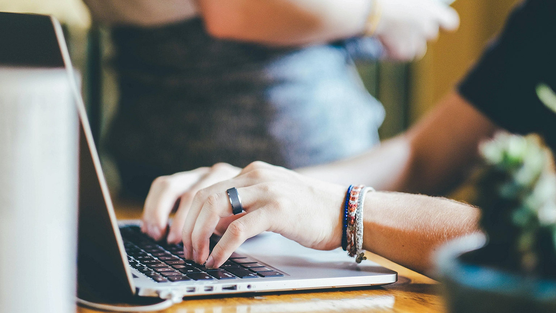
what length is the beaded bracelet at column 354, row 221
67 millimetres.

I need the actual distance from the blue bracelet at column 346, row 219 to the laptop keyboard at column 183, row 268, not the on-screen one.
154 millimetres.

